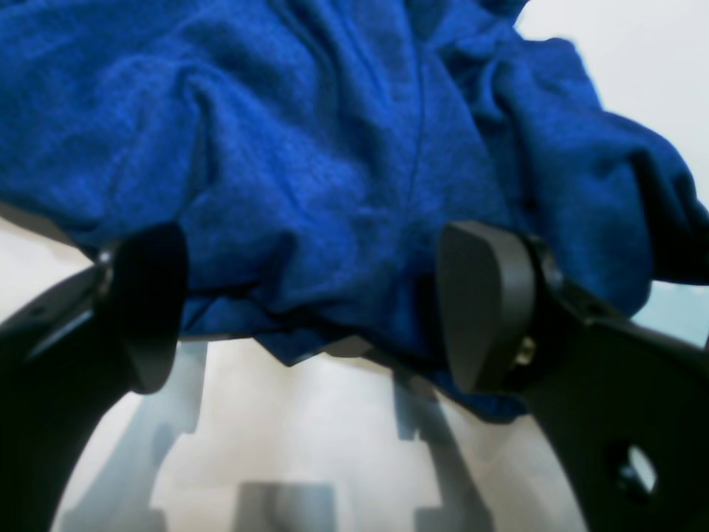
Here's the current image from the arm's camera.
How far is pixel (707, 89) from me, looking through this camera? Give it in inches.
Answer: 9.6 in
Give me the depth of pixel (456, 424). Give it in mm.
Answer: 153 mm
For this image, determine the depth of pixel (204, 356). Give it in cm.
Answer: 13.5 cm
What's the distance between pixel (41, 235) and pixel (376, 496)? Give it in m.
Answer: 0.153 m
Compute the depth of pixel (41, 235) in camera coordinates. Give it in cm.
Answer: 13.9 cm
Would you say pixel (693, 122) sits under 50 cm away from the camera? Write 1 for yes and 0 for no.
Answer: 1
